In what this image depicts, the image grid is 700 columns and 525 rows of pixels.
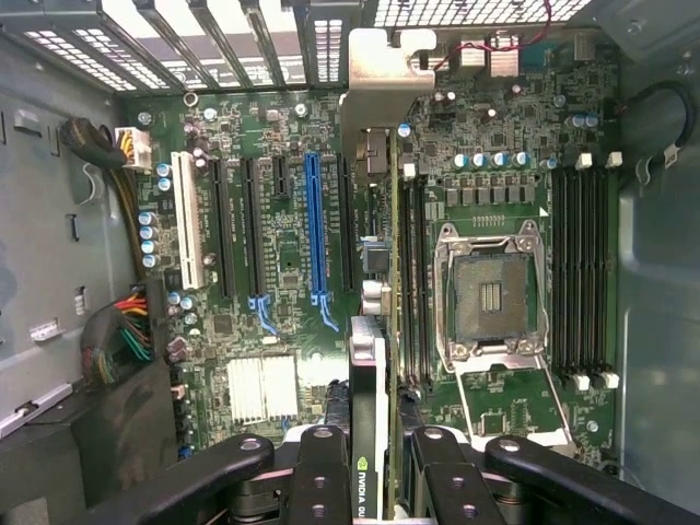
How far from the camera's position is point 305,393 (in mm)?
296

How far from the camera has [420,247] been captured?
28.6cm

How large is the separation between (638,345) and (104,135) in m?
0.366

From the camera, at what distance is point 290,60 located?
0.230m

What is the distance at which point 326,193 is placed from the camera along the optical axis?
28.2 centimetres

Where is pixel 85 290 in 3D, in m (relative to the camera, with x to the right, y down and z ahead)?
(-0.142, 0.012, 0.230)

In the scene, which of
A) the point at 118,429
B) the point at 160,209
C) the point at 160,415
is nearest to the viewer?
the point at 118,429

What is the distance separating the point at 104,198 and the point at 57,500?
16.1 centimetres

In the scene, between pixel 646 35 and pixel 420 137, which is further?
pixel 420 137

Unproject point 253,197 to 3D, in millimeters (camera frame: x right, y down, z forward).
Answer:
(-61, -44, 272)

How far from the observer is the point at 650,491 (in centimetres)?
27.9

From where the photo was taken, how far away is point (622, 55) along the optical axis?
28.0 cm

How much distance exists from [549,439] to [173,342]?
0.799ft

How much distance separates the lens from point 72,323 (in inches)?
8.53

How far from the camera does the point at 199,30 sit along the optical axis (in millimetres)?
189

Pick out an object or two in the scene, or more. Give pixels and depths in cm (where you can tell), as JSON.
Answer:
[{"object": "gpu", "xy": [371, 362]}, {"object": "green motherboard", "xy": [275, 252], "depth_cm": 28.5}, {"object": "CPU socket", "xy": [492, 289], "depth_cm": 29.3}]

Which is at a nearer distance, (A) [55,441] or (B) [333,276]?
(A) [55,441]

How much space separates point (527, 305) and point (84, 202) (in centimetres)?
28.1
